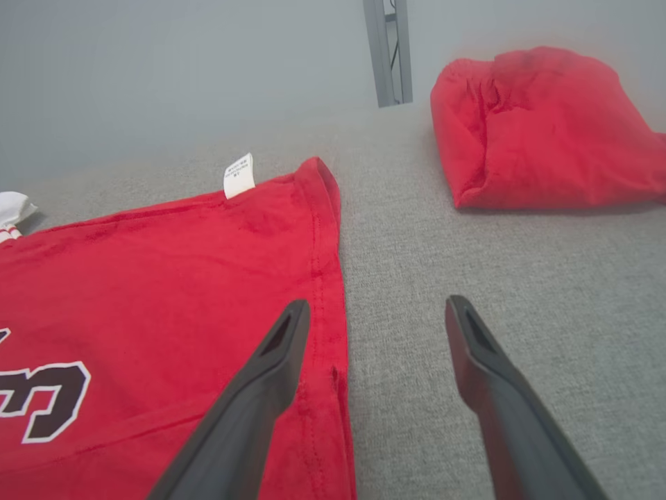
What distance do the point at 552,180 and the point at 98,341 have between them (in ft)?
0.94

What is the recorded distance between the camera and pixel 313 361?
168 mm

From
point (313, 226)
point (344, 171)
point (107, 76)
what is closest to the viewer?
point (313, 226)

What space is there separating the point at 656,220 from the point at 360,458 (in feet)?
0.74

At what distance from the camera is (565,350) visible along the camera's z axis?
14.7 cm

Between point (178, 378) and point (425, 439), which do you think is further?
point (178, 378)

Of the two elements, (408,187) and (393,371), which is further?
(408,187)

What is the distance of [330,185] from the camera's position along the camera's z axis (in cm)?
25.6

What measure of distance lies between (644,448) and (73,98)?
2.972 ft

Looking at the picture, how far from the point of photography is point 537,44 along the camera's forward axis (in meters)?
0.59

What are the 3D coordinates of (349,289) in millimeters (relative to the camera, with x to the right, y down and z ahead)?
(10, 23, 199)

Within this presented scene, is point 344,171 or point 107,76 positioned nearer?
point 344,171

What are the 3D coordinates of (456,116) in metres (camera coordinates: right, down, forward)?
(0.094, -0.102, 0.260)

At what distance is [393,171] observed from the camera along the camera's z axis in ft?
0.91

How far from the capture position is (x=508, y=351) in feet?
0.50

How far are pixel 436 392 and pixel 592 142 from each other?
198 mm

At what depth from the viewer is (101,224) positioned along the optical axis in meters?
0.29

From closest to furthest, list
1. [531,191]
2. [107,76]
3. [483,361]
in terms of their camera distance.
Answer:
[483,361], [531,191], [107,76]

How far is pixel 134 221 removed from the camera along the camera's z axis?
288 millimetres

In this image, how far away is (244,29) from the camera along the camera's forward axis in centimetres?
61.8

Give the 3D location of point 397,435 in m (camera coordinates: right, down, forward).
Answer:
(0.028, 0.081, 0.141)

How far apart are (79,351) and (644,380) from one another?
0.29 m

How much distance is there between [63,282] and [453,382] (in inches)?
10.59
